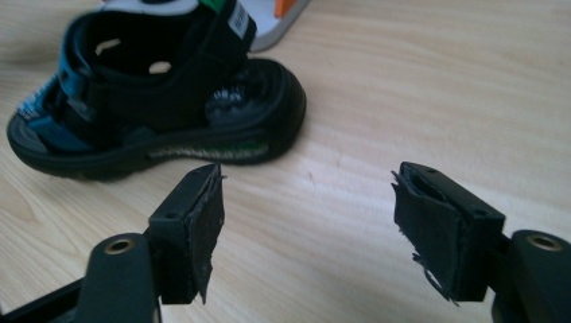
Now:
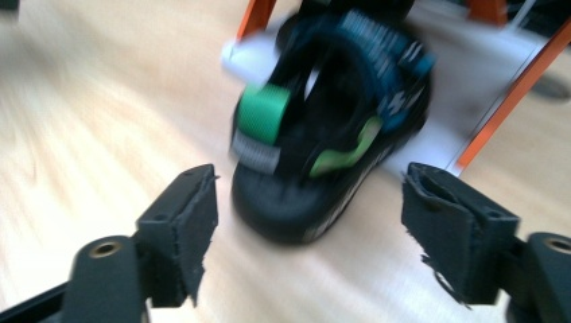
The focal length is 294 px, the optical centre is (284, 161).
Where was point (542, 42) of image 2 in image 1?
out of view
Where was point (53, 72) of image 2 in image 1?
out of view
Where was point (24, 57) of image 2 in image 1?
out of view
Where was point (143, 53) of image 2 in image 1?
[30, 40]
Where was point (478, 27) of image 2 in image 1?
out of view
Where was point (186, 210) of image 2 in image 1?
on the gripper
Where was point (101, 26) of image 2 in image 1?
out of view
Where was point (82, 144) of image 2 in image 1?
out of view
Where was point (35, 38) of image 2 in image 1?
out of view
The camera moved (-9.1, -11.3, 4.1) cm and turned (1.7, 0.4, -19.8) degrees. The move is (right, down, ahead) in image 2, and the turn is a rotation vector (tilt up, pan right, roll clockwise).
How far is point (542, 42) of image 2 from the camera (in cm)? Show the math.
Same point in image 1: out of view, so can't triangulate
Depth ≈ 31.1 cm
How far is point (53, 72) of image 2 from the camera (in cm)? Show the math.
Same point in image 1: out of view, so can't triangulate
Depth ≈ 28.5 cm
